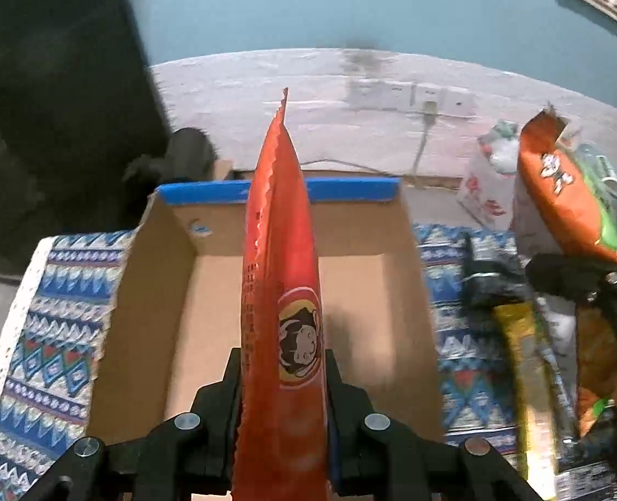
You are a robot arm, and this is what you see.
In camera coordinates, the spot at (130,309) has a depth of 225 millimeters.
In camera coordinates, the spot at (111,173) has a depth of 604 millimeters.
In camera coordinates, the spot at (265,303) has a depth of 82 millimeters.
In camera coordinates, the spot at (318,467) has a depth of 77 millimeters.
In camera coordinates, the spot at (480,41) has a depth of 589 millimeters.
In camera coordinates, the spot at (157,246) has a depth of 274 millimeters.
